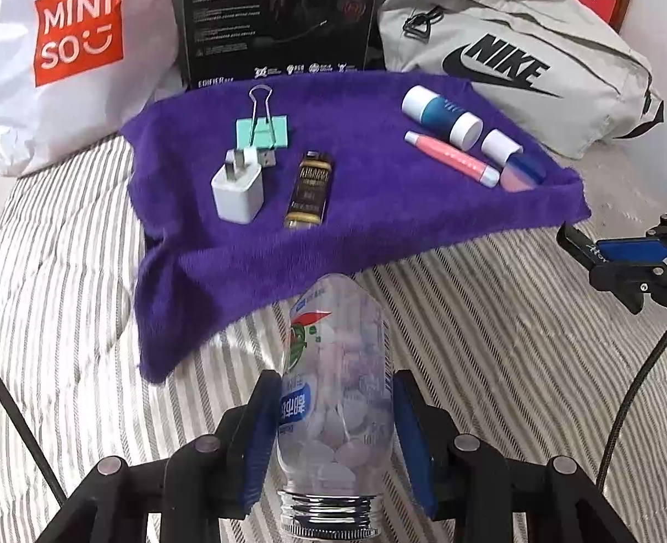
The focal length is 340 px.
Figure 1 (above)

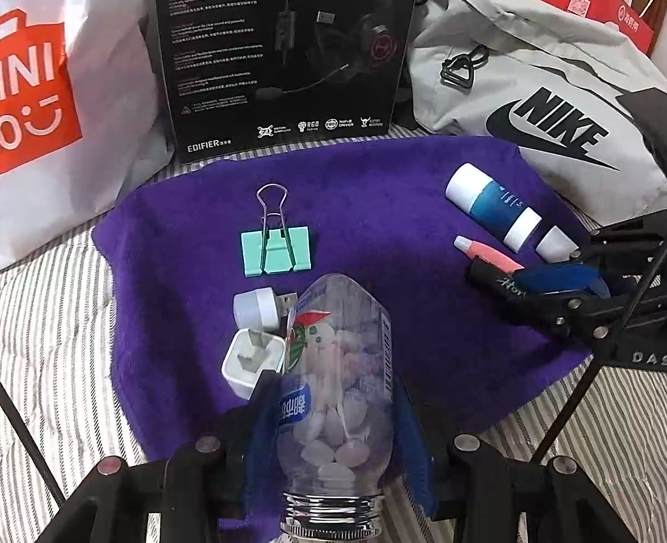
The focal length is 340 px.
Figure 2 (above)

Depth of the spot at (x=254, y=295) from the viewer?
17.2 centimeters.
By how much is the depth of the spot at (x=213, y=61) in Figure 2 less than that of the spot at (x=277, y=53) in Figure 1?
10.5 centimeters.
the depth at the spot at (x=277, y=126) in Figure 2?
28.4 centimeters.
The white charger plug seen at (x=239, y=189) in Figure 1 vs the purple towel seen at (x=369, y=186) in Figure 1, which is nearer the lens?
The white charger plug.
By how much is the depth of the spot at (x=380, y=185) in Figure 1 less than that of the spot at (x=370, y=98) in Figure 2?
5.0 centimeters.
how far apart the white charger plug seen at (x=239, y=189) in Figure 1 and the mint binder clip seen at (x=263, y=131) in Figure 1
9.1 centimeters.
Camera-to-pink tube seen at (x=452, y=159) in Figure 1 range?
26.5 centimeters.
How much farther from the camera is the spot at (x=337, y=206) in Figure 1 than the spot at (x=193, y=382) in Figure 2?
6.9 centimeters.
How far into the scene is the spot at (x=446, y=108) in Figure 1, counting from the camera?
27.5 centimeters.
